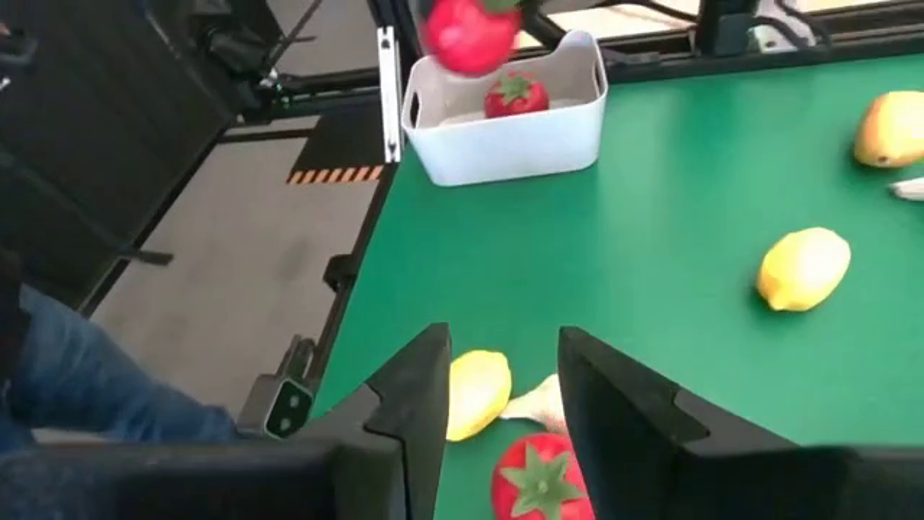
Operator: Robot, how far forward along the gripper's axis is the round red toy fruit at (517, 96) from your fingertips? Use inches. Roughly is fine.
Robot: 16 inches
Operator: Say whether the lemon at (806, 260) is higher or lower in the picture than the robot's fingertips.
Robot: Higher
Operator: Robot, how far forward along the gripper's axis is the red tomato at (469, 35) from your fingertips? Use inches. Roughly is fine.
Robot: 10 inches
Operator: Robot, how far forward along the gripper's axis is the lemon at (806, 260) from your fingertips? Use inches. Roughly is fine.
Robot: 8 inches
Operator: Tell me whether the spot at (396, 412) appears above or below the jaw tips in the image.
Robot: Below
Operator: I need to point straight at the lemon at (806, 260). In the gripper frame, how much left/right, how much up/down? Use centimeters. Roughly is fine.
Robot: Right: 22 centimeters / down: 5 centimeters
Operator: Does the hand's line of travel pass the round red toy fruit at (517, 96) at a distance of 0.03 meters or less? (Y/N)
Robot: N
